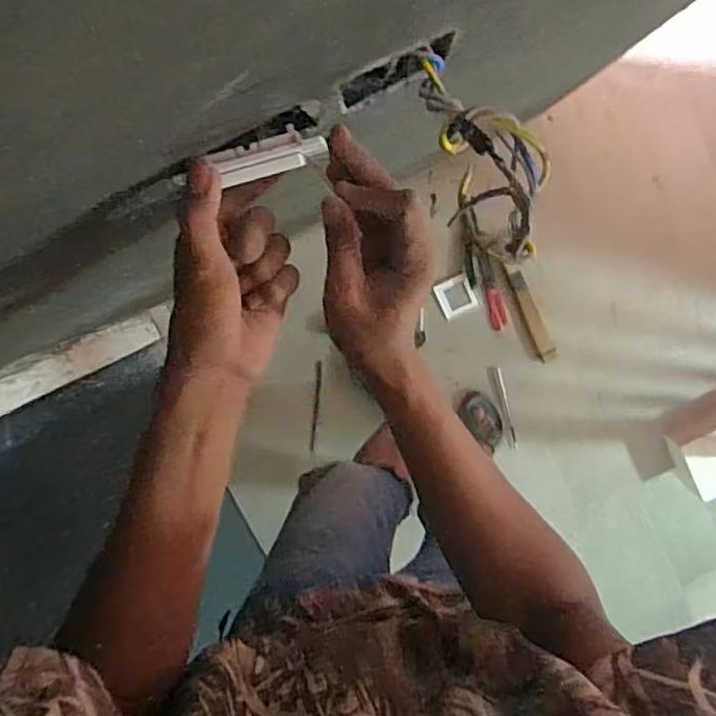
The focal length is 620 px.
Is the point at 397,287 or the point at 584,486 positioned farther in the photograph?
the point at 584,486

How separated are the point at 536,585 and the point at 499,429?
40.56 inches

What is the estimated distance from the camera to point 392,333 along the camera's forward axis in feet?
1.339

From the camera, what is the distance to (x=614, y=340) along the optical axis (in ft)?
4.817

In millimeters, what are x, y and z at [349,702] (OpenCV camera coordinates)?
(-4, 208, 399)

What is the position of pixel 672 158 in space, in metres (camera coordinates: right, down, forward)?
(0.710, -0.448, 1.338)

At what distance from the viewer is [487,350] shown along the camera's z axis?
1431 mm

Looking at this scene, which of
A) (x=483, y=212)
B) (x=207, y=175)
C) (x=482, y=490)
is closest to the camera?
(x=207, y=175)

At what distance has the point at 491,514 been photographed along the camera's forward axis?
44.9 cm

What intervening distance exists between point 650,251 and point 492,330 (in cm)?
41.8

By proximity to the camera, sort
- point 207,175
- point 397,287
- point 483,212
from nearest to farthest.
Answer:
point 207,175, point 397,287, point 483,212

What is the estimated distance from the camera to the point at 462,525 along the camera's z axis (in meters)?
0.458

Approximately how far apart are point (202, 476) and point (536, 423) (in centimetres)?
116.4

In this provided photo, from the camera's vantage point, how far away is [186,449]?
38.6cm

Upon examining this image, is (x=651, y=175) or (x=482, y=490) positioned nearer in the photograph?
(x=482, y=490)

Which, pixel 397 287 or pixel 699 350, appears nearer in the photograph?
pixel 397 287

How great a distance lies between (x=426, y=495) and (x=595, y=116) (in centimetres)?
116.2

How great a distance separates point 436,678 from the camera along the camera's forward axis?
44.2cm

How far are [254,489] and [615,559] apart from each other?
2.815 ft

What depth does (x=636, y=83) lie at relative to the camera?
4.200ft

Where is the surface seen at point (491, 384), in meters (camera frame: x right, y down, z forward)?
(0.311, 0.060, 1.441)

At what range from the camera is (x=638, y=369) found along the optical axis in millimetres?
1466

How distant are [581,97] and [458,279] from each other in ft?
1.570
